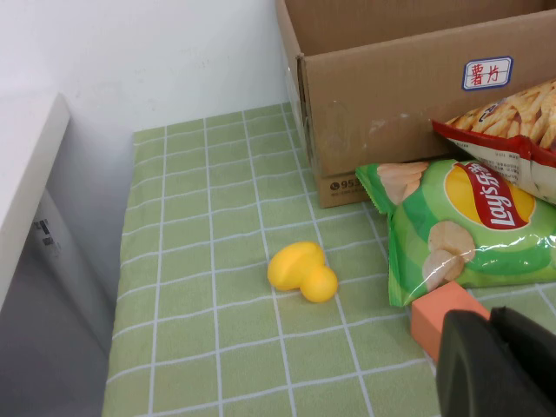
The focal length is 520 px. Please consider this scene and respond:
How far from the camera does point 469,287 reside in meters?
0.381

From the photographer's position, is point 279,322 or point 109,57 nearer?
point 279,322

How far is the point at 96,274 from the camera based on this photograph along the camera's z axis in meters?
0.788

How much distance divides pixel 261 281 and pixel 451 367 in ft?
1.097

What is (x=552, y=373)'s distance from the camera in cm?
8.6

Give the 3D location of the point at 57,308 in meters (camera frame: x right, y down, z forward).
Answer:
(-0.329, 0.142, 0.802)

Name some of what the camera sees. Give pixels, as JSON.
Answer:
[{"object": "orange block", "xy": [439, 317]}]

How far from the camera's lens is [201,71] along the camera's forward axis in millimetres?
616

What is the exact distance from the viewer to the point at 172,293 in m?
0.440

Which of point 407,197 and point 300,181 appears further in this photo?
point 300,181

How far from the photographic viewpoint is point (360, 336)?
0.379 m

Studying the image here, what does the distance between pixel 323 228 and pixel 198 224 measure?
0.121m

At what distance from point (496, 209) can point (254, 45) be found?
0.351 m

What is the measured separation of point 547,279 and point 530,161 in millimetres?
92

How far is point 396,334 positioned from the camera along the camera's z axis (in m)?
0.376

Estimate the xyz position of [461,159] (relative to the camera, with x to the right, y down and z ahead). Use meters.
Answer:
(0.158, -0.047, 0.446)

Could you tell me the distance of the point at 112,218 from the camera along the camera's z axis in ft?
2.440

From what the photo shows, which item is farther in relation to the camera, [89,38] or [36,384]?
[36,384]
